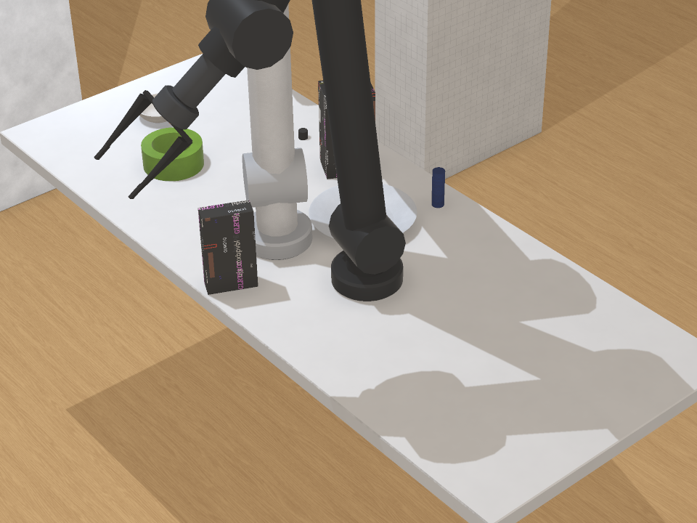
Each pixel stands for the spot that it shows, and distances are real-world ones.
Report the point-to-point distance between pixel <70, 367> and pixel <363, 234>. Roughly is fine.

4 ft

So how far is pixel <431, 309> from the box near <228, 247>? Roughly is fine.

1 ft

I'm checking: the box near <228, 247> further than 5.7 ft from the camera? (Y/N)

Y

